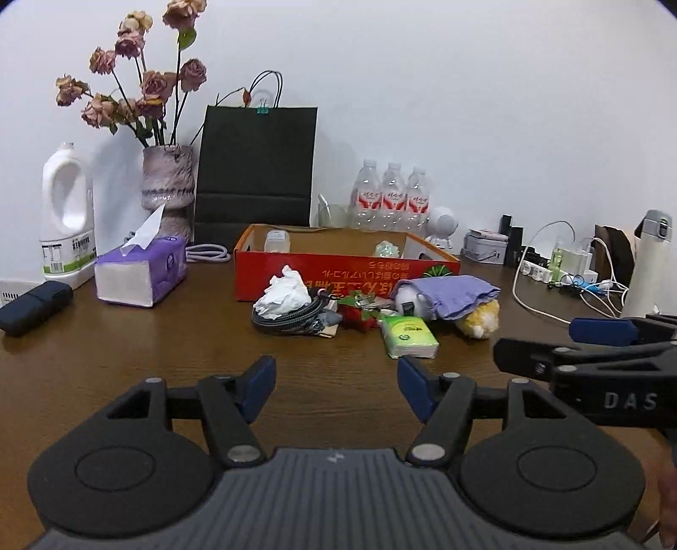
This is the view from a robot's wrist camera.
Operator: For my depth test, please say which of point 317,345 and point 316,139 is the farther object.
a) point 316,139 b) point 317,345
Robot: a)
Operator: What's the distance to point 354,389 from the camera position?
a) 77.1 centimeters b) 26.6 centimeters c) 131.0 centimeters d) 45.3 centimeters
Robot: b)
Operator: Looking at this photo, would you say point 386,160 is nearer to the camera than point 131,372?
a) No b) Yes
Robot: a)
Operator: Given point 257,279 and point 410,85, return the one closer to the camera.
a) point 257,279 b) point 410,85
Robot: a)
